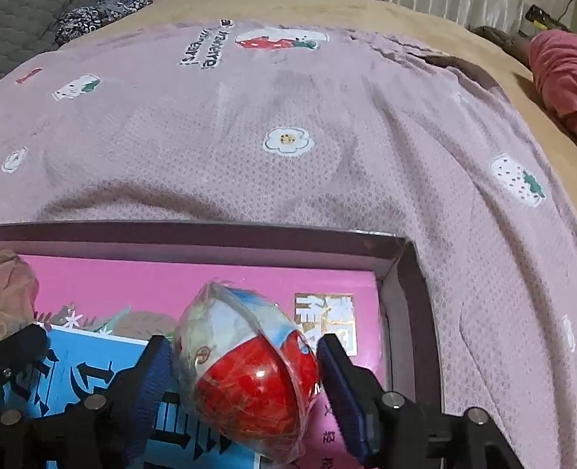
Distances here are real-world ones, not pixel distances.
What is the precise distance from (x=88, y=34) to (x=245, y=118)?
804mm

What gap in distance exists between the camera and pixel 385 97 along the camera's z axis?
273mm

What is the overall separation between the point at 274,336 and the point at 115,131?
0.776 feet

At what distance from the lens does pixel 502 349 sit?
0.140 metres

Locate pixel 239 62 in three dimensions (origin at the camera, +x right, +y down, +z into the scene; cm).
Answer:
(-5.1, -20.3, 31.6)

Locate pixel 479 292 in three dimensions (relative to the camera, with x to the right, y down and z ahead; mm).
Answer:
(120, 32, 161)

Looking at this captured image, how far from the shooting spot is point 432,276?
16.1 centimetres

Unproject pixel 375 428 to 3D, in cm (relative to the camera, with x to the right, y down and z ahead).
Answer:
(2.3, 4.7, 6.3)

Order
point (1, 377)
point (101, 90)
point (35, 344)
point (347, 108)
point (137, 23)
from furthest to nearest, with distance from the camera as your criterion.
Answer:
point (137, 23) → point (101, 90) → point (347, 108) → point (35, 344) → point (1, 377)

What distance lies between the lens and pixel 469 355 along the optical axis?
13.7 cm

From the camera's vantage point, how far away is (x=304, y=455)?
11.0 cm

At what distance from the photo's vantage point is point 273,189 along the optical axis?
193mm

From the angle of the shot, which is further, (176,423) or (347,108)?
(347,108)

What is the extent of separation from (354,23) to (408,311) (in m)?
0.660

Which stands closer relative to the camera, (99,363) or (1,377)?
(1,377)

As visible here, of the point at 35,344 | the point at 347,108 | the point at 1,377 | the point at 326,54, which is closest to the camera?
the point at 1,377

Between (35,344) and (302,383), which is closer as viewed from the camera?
(302,383)

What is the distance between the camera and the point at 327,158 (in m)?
0.213

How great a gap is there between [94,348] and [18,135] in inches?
11.65

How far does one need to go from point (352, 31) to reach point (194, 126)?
41.9 centimetres

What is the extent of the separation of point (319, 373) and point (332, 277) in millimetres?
70

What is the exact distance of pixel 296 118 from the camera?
24.0 cm

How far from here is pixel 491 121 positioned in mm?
296
